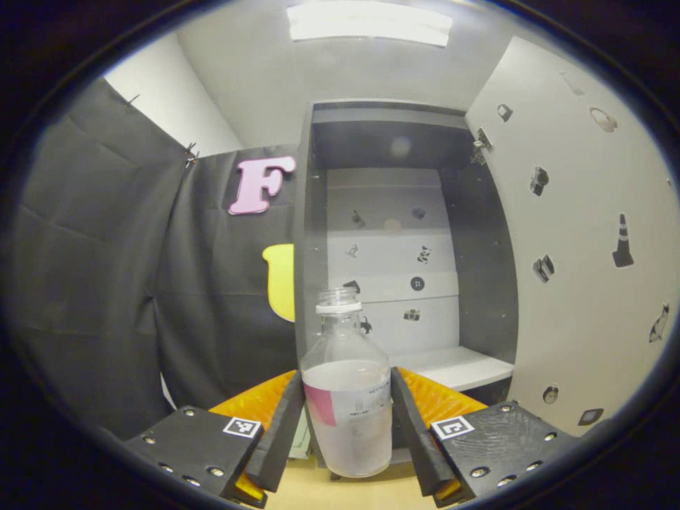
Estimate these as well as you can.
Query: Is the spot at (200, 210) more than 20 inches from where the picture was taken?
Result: yes
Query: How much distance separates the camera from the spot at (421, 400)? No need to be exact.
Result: 0.09 meters
